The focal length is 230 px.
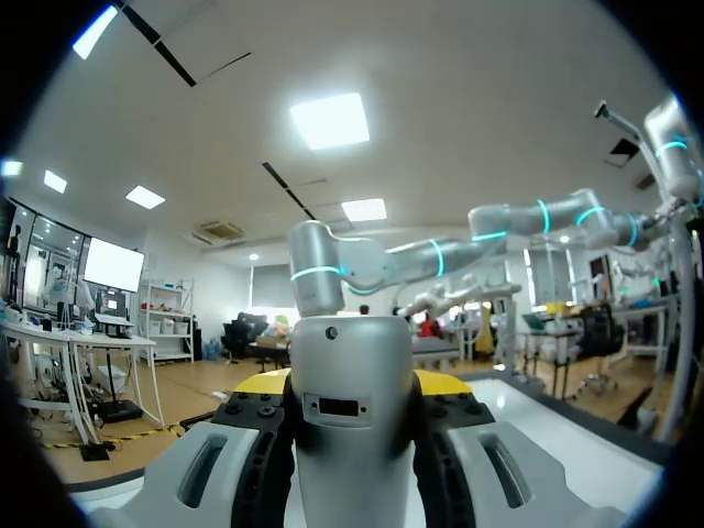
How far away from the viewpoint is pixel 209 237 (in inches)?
158.83

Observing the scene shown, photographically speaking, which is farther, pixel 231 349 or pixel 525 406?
pixel 231 349

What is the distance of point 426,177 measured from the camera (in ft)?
8.709

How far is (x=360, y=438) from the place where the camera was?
70 mm

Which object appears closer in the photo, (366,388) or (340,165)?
(366,388)

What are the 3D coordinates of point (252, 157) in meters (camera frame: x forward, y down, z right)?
(2.133, -1.240, -1.140)

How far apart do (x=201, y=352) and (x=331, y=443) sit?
5453mm

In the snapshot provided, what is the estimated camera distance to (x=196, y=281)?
14.233ft

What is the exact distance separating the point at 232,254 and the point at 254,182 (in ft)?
9.184

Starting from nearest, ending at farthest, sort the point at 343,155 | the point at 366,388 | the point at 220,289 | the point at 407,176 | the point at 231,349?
1. the point at 366,388
2. the point at 343,155
3. the point at 407,176
4. the point at 231,349
5. the point at 220,289

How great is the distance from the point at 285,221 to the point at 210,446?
3.994m

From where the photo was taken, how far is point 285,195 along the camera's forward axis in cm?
295.5

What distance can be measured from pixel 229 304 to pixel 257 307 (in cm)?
82.6

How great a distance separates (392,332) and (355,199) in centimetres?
328.6

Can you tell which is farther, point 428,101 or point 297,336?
point 428,101

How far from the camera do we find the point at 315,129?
1762mm

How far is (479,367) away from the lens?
10.631 ft

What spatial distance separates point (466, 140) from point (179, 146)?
303.3cm

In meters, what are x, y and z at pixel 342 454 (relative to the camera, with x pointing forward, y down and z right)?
(0.069, 0.070, -0.006)

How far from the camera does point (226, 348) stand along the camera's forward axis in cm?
445.1

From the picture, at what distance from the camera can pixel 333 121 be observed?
1699 millimetres

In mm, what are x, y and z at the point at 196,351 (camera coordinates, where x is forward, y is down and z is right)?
(3893, 1696, -3429)

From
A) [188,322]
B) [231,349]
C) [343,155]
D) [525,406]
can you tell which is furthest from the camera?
[231,349]
